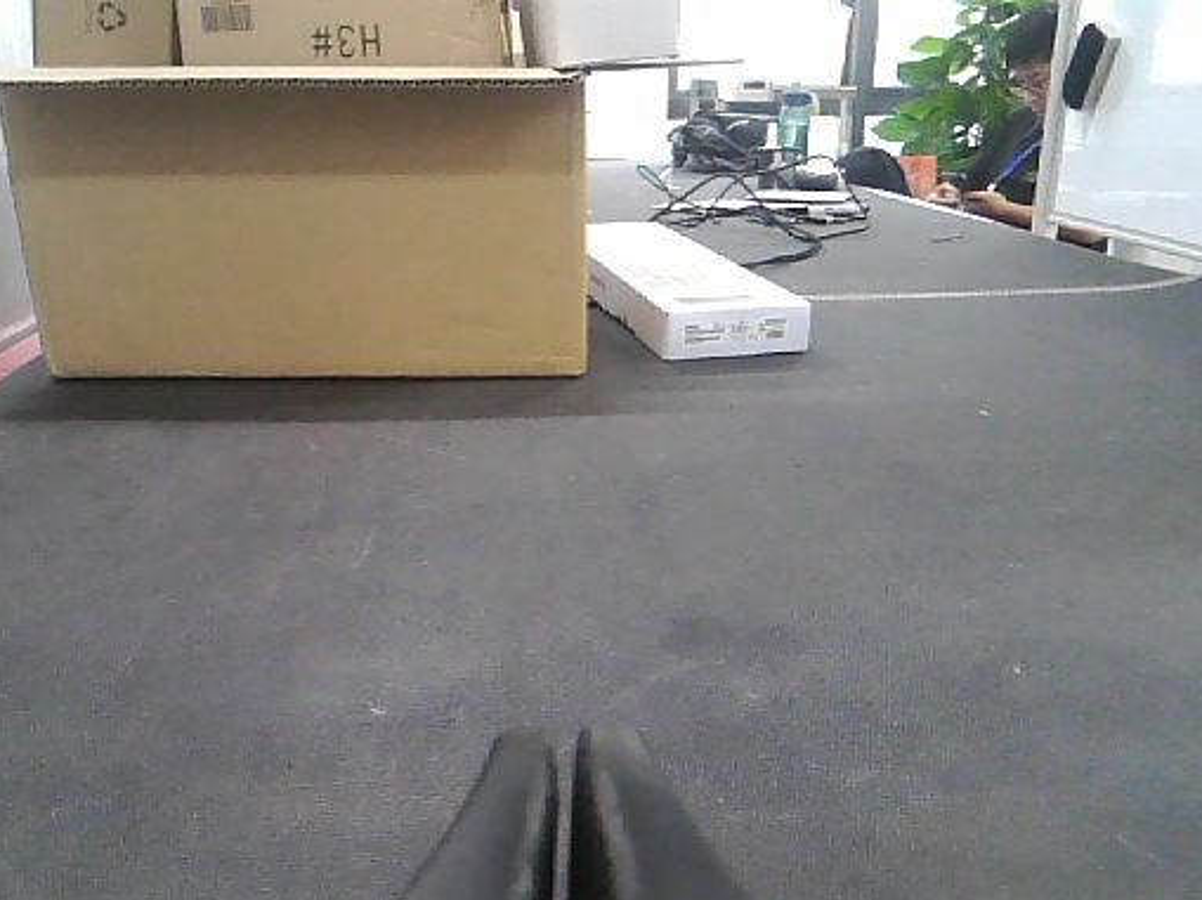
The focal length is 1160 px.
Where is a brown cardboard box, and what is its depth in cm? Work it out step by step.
Location: (263, 223)
Opposite edges: (20, 222), (584, 222)
Apparent span = 584 - 20 = 564 px
Physical span ≈ 44.1 cm
Depth = focal length * physical span / apparent span = 1160 * 44.1 / 564 = 90.7 cm
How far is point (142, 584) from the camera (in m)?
0.603
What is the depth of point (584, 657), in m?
0.524
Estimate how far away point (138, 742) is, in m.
0.462
